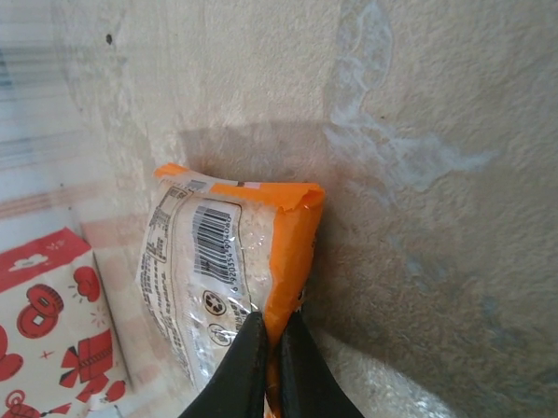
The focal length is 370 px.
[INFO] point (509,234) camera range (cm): 5.4
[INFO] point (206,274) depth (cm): 9.6
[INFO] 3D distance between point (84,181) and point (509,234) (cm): 33.6
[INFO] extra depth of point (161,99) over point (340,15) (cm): 7.2
